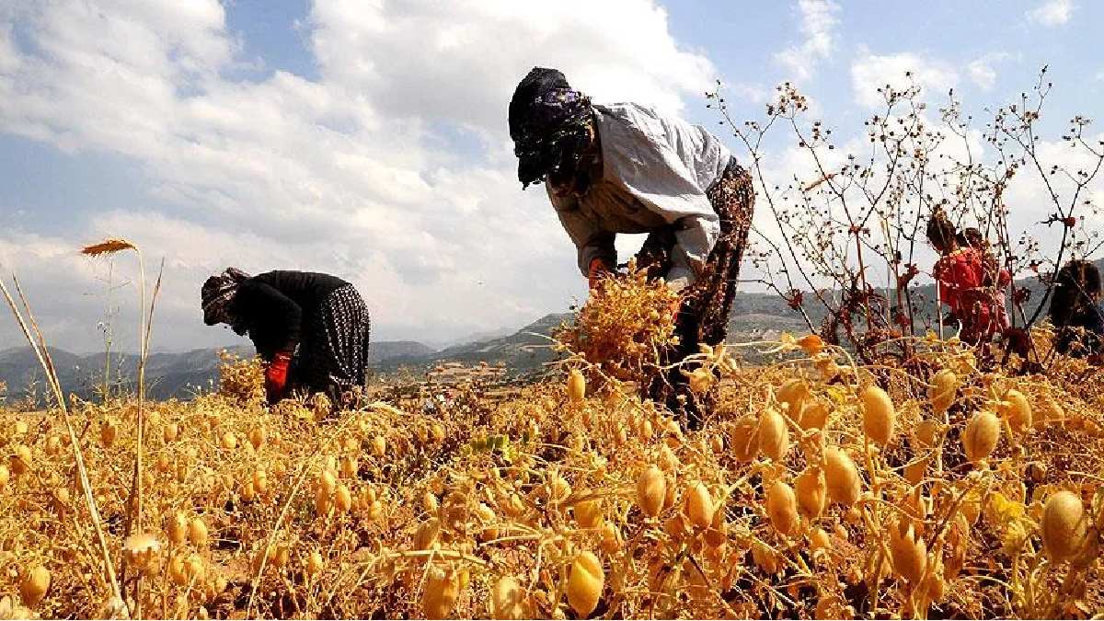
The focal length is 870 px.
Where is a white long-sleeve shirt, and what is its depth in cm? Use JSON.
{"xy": [647, 188], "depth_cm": 236.4}
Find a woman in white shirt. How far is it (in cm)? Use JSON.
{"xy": [641, 197], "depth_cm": 232.7}
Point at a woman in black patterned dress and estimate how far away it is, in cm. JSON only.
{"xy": [294, 327], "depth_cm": 394.2}
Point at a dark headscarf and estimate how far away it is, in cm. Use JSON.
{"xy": [547, 125], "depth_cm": 220.6}
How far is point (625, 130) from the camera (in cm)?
232.7
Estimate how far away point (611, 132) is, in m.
2.336
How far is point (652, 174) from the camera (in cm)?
235.7
